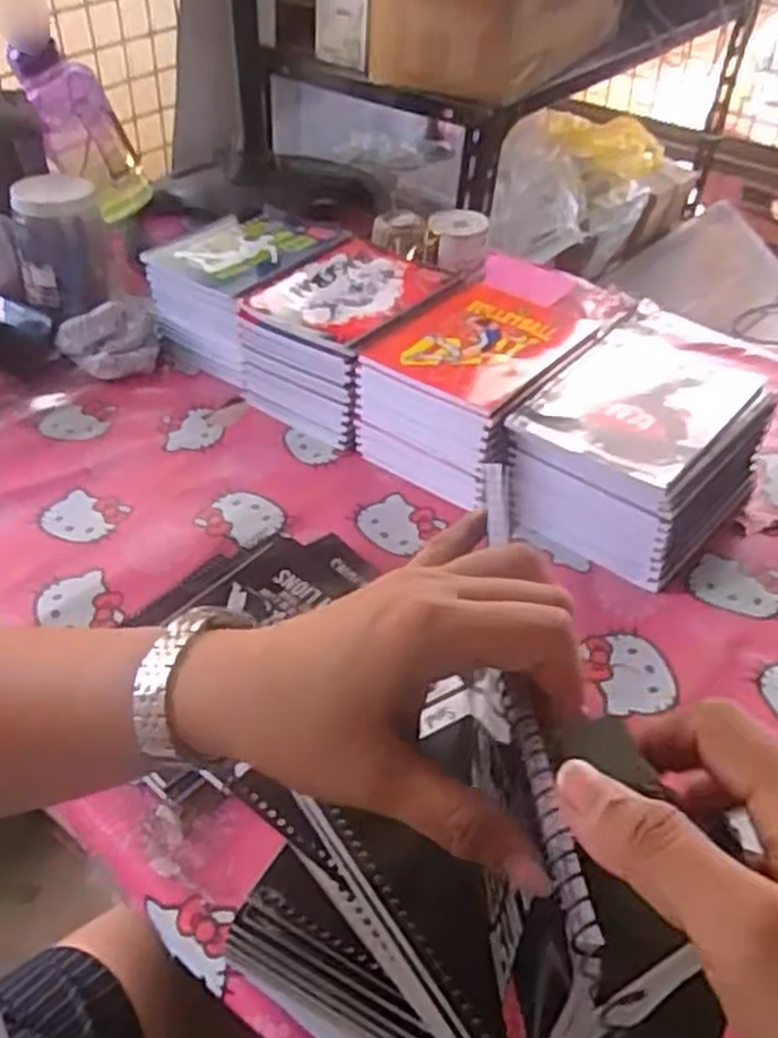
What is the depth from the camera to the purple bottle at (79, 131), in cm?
121.9
